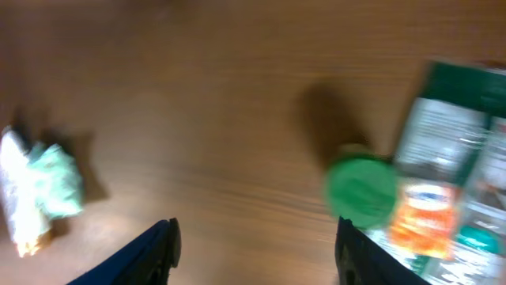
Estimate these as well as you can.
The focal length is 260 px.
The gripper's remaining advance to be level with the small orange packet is 5.4 in.
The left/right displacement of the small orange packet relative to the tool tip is 7.1 in to the right.
